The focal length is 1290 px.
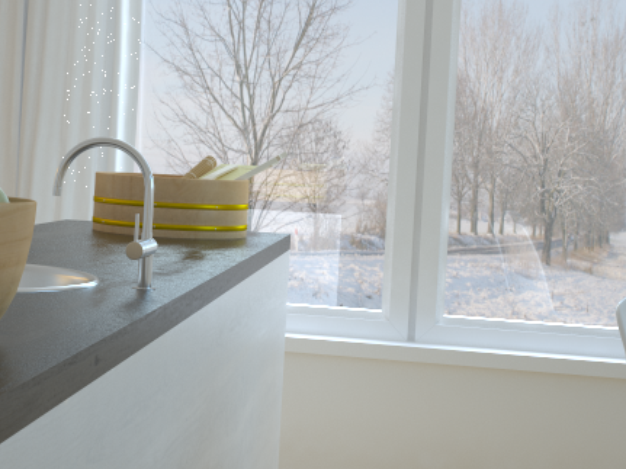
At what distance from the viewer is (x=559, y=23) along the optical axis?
14.3 ft

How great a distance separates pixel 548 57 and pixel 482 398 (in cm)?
116

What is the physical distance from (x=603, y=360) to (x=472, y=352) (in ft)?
1.36

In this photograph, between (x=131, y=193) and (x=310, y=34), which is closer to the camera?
(x=131, y=193)

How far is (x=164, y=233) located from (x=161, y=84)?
1641mm

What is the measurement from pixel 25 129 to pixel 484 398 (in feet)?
5.85

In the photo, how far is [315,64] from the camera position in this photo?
4.43 metres

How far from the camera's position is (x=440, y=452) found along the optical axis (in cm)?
438

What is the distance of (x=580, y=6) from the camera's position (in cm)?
435

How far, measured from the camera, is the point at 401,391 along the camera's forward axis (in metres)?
4.38

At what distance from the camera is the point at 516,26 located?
4.37 meters

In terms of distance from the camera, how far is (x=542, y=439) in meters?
4.35

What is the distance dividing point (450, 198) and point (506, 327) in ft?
1.54

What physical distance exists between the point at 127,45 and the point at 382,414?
1.52 m

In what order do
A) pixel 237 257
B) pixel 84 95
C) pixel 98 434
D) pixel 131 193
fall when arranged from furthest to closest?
pixel 84 95
pixel 131 193
pixel 237 257
pixel 98 434

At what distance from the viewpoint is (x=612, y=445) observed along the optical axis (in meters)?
4.33

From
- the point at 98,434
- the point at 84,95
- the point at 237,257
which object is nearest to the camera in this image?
the point at 98,434

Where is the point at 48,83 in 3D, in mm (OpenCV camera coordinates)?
(-901, -514, 4307)

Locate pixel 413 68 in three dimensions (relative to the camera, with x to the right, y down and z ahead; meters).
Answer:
(0.34, -0.56, 4.37)

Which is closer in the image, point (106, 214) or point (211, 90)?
point (106, 214)

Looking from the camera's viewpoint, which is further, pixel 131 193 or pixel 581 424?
pixel 581 424

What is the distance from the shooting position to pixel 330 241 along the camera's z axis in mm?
4461

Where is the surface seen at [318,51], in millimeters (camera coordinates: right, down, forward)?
(19, -632, 4428)
